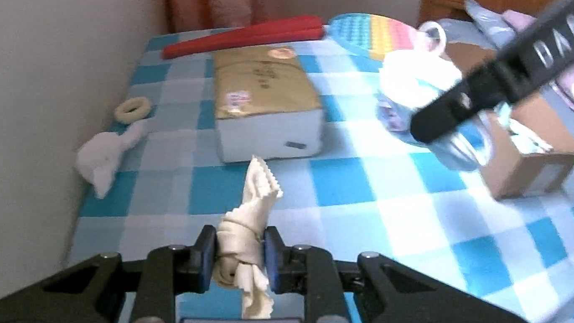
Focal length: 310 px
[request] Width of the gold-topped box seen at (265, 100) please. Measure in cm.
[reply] That'd be about 9.2cm.
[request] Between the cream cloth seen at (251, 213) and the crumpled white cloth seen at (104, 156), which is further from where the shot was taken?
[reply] The crumpled white cloth lies farther out.
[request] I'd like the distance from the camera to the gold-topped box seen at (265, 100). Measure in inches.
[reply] Looks like 10.6in.
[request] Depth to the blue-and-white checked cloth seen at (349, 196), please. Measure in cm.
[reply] It's about 26.5cm away.
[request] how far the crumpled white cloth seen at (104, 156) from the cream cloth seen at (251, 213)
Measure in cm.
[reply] About 18.4cm.
